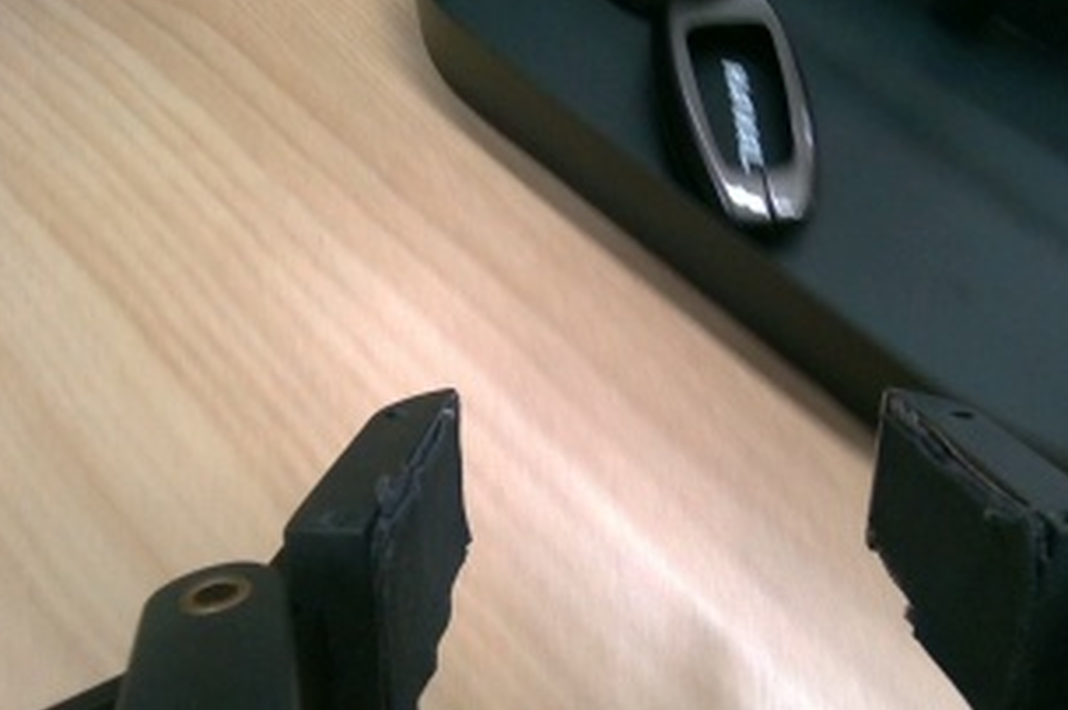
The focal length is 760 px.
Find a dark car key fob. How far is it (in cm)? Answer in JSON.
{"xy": [737, 113], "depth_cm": 20.9}
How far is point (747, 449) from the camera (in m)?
0.18
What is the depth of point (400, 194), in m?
0.21
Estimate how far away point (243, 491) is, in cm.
17.2
